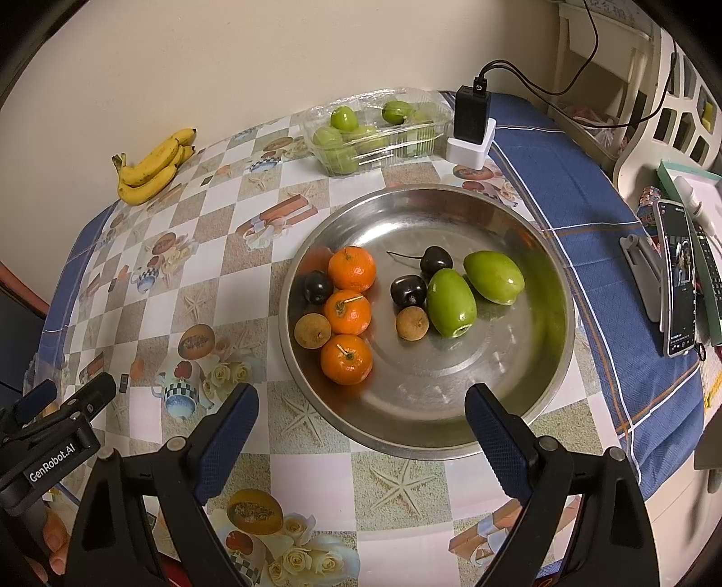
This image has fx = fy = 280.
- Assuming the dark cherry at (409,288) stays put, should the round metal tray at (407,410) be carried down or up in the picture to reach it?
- Up.
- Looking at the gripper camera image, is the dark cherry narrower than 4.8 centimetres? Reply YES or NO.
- YES.
